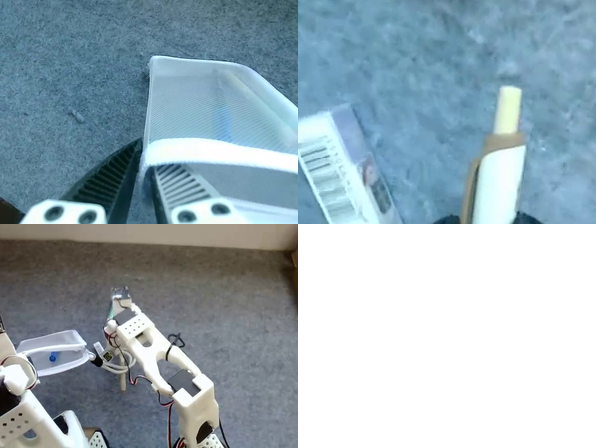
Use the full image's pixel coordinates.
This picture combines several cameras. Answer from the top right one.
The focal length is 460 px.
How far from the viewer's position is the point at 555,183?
5.72 inches

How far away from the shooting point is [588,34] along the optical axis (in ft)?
0.44

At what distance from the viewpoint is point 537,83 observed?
14.0cm

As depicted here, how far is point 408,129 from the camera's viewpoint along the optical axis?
0.503ft

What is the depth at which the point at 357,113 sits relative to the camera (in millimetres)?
156

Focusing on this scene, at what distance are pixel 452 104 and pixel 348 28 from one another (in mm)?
39

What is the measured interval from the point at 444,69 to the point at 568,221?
6.3 centimetres

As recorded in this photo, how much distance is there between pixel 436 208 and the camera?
156mm

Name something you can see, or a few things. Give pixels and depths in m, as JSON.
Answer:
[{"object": "barcoded box", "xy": [346, 188], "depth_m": 0.147}, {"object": "cream pencil", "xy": [497, 174], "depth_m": 0.122}]

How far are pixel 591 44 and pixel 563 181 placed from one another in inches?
1.73

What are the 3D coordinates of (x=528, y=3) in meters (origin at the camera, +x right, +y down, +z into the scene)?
(0.024, -0.032, 0.136)

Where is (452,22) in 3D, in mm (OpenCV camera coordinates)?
(2, -27, 143)

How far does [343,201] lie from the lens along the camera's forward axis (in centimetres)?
14.8

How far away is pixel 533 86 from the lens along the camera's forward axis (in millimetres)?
141
